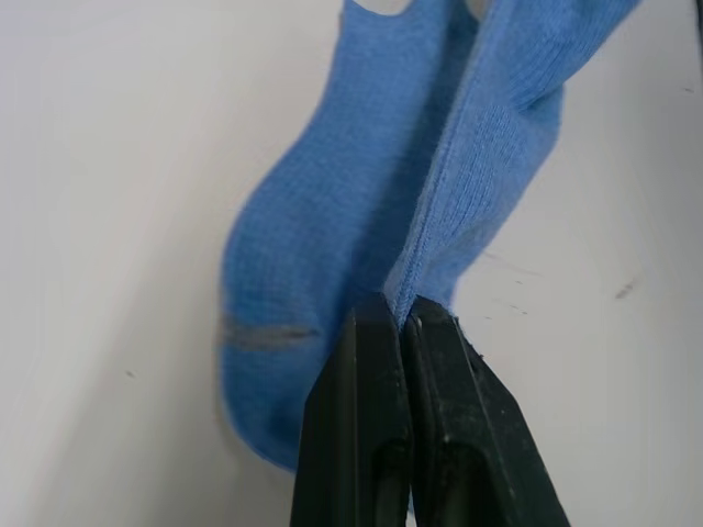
Between the surface at (194,434) and the surface at (617,281), the more distant from the lens is the surface at (617,281).
The distance of the surface at (151,437) from the surface at (194,434) is about 13 millimetres.
In the real scene, the surface at (428,380) and the surface at (480,177) are separated by 69 millimetres, point to point.
